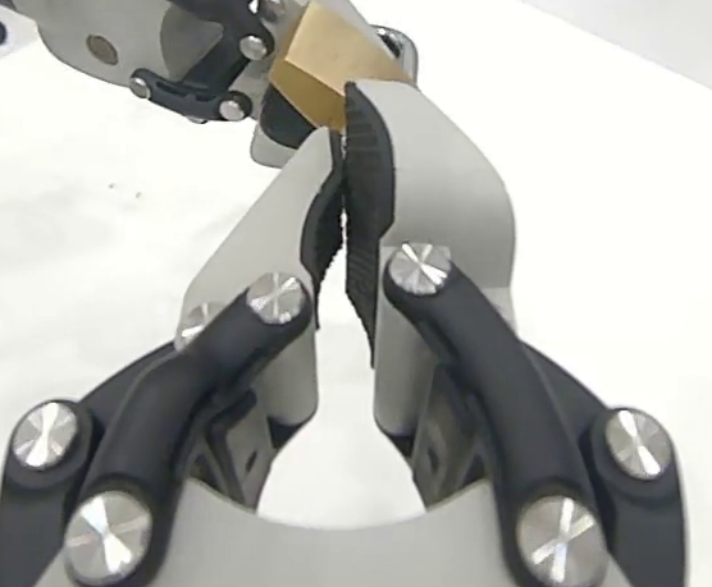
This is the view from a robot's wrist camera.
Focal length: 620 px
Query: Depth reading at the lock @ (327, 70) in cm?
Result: Depth: 15.9 cm.
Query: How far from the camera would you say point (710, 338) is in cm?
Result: I'd estimate 34.2 cm.
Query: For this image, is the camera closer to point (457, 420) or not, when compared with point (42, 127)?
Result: yes
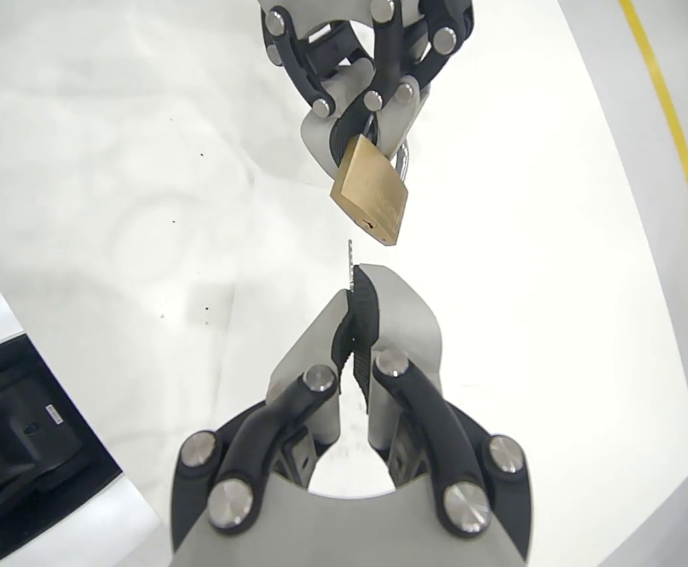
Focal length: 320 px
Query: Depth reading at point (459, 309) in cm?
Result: Depth: 31.0 cm.
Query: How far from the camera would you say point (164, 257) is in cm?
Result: I'd estimate 25.1 cm.
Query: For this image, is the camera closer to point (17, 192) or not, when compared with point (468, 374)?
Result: yes
